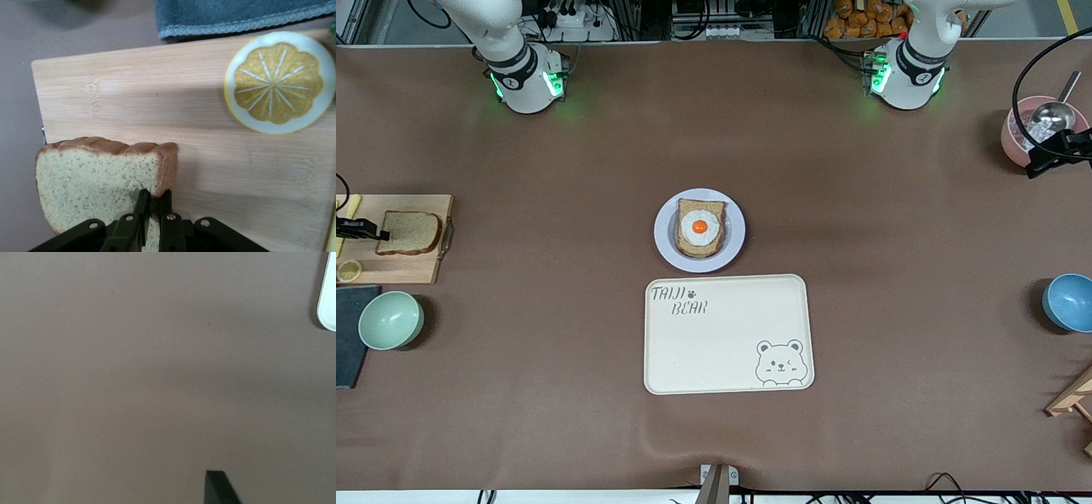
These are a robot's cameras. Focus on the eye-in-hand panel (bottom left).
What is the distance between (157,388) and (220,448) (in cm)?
15.0

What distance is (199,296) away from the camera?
0.594 metres

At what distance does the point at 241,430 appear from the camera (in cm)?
67.0

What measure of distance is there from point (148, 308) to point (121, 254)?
91mm

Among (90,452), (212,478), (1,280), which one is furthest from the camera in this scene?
(90,452)

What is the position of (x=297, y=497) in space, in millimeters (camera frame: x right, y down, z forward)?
(220, 204, 719)

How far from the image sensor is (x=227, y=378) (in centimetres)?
64.0

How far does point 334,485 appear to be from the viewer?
28.27 inches

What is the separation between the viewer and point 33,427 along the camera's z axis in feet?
2.084

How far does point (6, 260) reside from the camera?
54.8 cm

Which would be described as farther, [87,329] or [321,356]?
[321,356]

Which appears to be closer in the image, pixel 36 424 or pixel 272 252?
pixel 272 252

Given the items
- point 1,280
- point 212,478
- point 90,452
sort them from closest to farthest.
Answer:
point 212,478, point 1,280, point 90,452

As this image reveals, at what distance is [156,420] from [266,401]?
0.592 feet

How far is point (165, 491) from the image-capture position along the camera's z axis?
693mm

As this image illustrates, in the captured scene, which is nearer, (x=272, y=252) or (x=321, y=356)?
(x=272, y=252)

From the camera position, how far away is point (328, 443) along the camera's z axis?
69.2 cm

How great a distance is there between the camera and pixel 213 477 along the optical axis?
14.9 cm

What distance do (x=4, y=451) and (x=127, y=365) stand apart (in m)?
0.263

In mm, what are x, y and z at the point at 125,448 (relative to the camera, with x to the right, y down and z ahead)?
(-73, 119, 662)

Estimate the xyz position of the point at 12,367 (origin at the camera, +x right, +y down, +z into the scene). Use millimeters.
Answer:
(-252, -17, 599)

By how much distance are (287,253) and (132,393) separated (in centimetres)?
32.0

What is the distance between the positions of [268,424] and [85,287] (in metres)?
0.374
